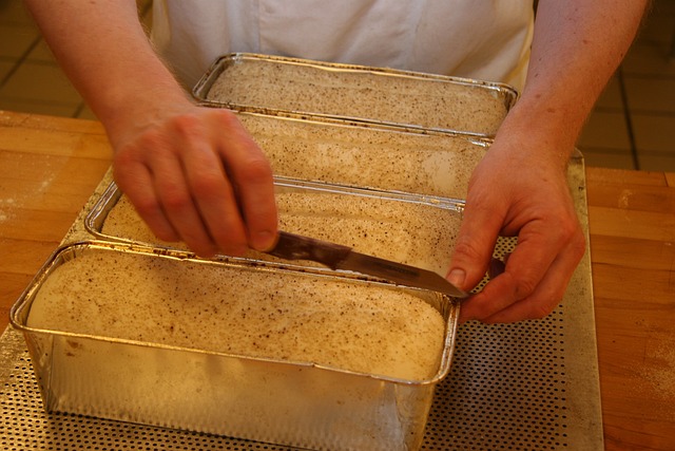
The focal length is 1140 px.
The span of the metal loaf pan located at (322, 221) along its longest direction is 260 mm.
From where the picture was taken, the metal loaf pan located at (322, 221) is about 806 mm away.
